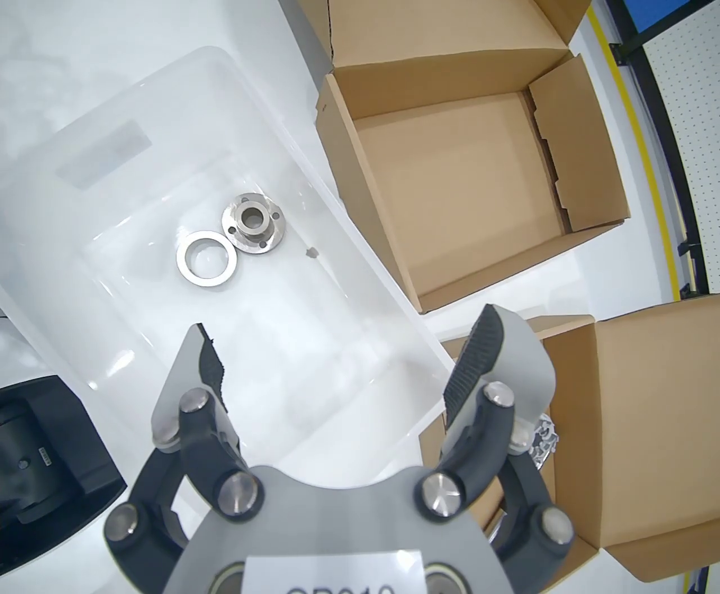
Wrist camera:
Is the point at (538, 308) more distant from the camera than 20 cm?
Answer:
Yes.
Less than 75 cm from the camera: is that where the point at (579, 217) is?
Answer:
Yes.
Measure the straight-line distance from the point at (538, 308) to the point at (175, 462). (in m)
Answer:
Approx. 0.416 m.
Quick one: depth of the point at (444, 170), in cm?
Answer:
Approx. 31.0 cm.
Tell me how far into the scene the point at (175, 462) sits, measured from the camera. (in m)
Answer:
Approx. 0.077 m.
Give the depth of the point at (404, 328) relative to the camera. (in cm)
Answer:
Approx. 22.7 cm.
